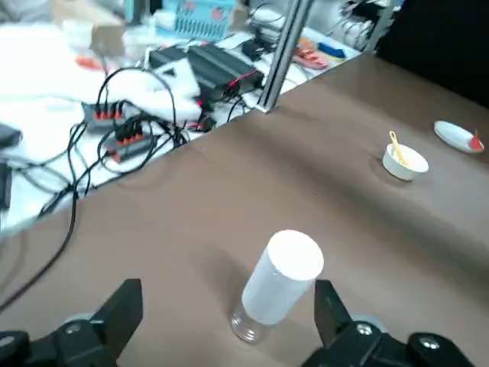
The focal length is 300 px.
lateral correction for the oil pot seen at x=279, y=281: 3.9 centimetres right
the oil pot seen at x=279, y=281 distance along gripper axis: 13.6 centimetres
